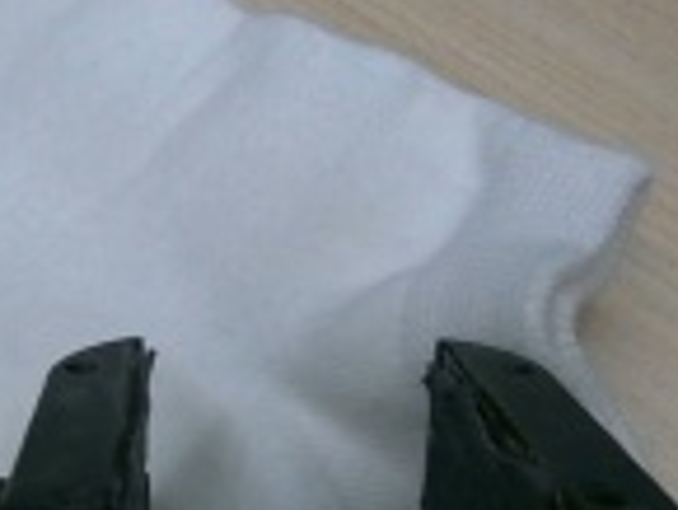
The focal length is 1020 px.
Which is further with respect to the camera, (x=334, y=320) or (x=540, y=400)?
(x=334, y=320)

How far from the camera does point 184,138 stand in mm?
130

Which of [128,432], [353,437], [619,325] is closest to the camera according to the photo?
[128,432]

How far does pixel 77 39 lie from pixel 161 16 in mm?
13

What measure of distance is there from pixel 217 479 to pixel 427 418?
0.069 feet

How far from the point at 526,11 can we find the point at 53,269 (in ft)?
0.273

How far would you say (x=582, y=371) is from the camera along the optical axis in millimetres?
103

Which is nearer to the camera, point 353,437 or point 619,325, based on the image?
point 353,437

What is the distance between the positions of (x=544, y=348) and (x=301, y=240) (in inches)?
1.16

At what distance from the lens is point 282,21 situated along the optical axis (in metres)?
0.140

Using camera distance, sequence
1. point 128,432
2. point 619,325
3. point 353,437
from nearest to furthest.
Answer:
point 128,432
point 353,437
point 619,325

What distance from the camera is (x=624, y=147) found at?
0.147 meters

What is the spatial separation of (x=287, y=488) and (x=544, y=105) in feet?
0.256

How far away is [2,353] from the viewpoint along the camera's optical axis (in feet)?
0.361

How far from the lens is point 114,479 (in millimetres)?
70

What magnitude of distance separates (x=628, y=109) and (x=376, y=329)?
66 mm

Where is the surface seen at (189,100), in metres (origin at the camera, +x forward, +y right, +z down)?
(0.135, -0.020, -0.020)

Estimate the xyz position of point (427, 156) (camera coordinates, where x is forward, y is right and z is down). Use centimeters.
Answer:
(11.9, 1.0, -1.1)

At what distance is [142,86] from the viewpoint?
139 mm

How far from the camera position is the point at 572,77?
154 mm

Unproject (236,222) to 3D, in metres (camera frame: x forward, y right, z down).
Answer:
(0.118, -0.012, -0.004)

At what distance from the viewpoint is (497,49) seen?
6.19 inches

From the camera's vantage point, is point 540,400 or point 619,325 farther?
point 619,325
